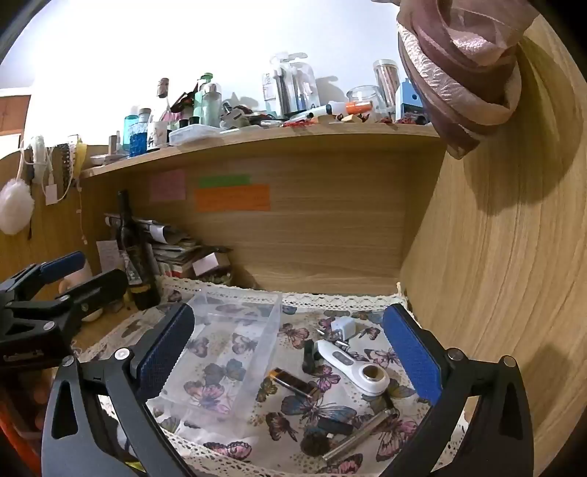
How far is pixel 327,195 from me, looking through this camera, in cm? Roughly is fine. Roughly 50 centimetres.
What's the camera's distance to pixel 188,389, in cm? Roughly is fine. Approximately 26 centimetres.
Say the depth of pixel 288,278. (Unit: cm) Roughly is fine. Maybe 58 centimetres.
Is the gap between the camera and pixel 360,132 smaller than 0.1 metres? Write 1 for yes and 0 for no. 0
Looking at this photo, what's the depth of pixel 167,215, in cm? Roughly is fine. Around 59 centimetres.
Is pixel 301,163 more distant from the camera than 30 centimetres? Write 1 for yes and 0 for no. 1
